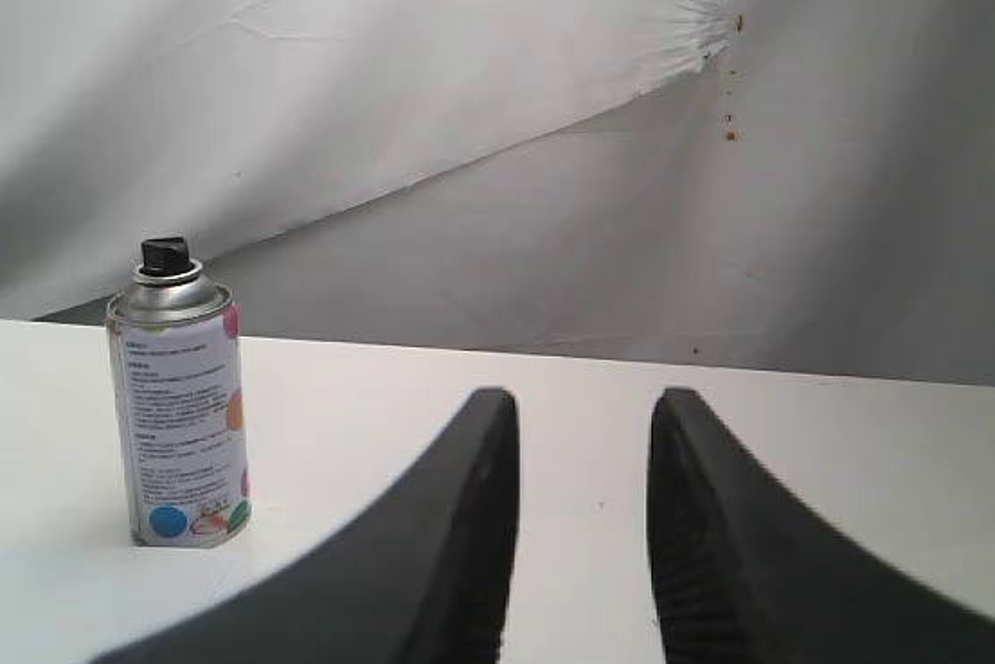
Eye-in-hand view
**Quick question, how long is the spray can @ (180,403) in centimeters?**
16.3

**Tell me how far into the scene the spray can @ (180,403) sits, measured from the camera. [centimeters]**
44.4

